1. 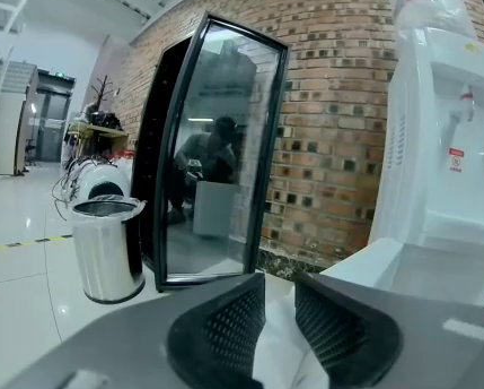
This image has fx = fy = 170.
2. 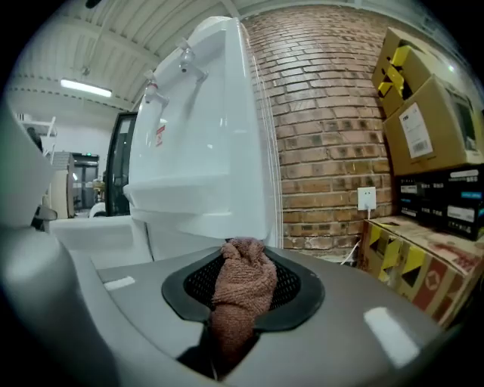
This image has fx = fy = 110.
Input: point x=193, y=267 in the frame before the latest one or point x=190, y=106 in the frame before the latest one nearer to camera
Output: Point x=190, y=106 in the frame before the latest one
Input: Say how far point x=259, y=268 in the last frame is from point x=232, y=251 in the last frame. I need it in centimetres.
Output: About 2.4 centimeters
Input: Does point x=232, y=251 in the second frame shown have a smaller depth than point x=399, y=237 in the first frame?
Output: Yes
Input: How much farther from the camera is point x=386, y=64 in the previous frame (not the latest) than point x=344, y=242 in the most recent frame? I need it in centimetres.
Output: 9.1 centimeters
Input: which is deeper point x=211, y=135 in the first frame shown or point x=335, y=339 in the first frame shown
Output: Point x=211, y=135 in the first frame shown
